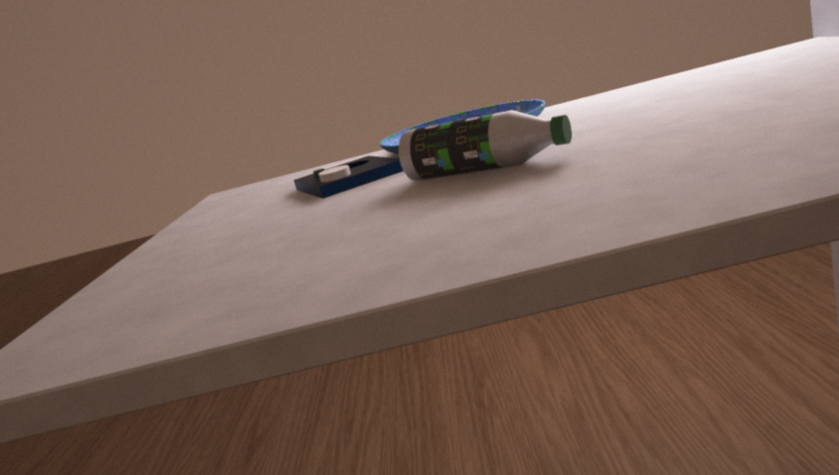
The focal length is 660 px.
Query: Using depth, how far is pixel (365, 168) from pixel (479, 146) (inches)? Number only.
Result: 8
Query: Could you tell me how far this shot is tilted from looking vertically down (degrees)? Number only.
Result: 74
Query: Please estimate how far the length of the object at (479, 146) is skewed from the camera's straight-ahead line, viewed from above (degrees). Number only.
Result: 59
